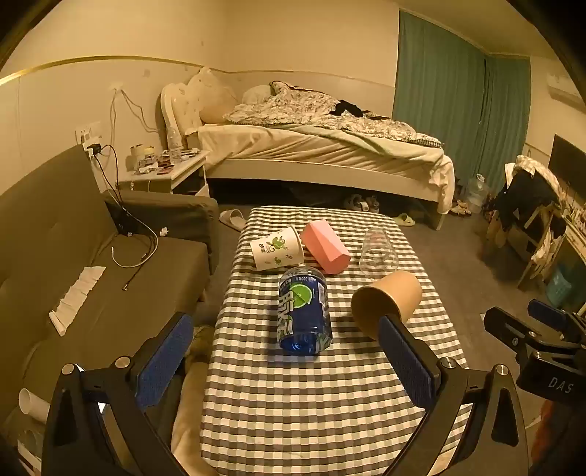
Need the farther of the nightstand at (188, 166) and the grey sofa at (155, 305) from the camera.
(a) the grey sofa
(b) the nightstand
(b)
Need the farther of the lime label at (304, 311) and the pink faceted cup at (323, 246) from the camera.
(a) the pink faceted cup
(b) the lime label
(a)
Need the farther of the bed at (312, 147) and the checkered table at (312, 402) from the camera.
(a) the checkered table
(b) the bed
(b)
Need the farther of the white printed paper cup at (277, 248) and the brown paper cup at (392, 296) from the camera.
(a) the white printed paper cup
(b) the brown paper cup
(a)
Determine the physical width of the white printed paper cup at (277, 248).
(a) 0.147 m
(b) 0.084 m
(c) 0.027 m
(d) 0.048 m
(b)
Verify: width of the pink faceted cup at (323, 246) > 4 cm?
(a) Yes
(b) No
(a)
